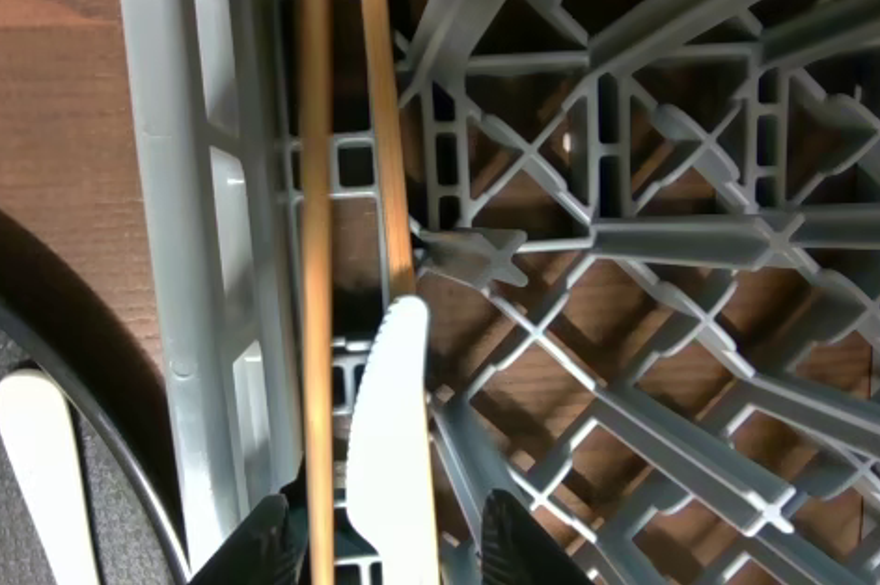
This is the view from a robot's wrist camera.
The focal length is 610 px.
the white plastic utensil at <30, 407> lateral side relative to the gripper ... left
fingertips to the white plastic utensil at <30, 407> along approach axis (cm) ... 9.3
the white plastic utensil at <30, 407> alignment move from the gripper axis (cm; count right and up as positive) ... -11.6, -3.5
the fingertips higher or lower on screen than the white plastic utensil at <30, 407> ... lower
